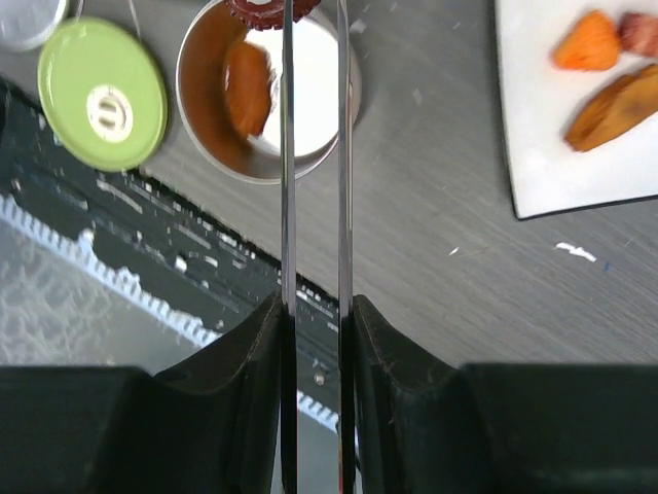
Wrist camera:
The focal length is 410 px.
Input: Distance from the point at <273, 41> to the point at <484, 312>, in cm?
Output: Approx. 27 cm
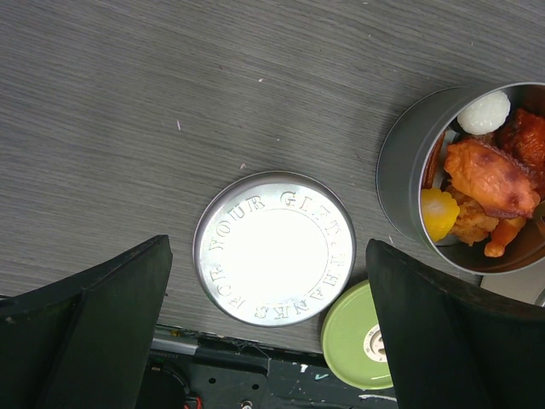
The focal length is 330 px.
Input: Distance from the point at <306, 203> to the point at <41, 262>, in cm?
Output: Approx. 21 cm
